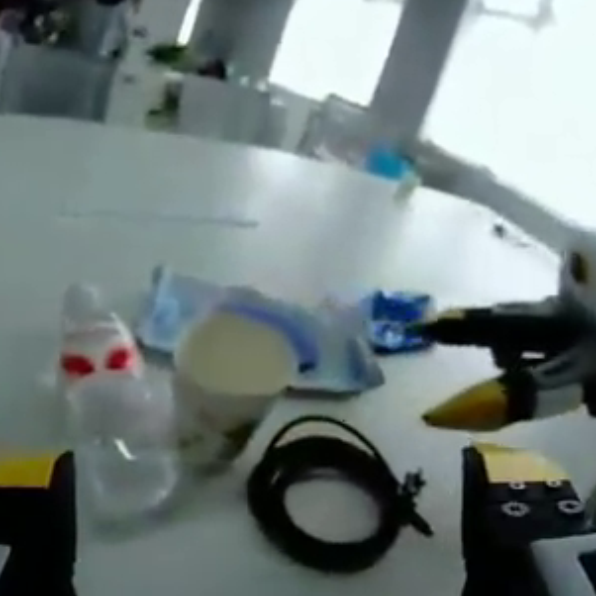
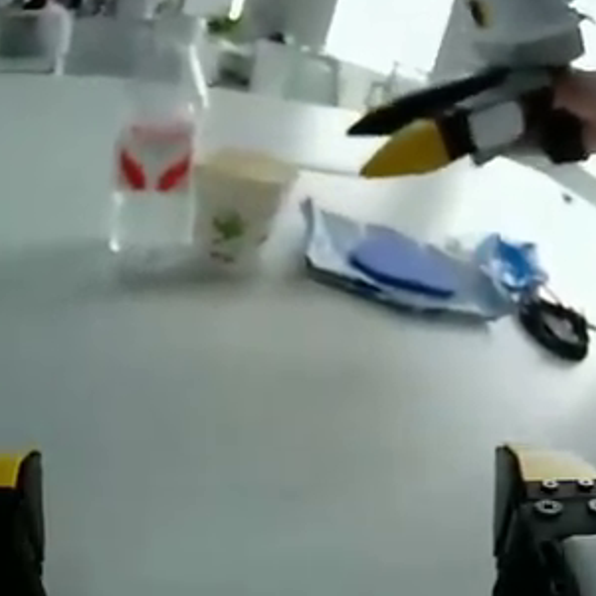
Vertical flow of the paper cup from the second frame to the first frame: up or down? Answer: down
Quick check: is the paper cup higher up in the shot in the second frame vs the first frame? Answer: yes
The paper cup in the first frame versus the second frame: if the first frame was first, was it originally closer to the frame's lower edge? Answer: yes
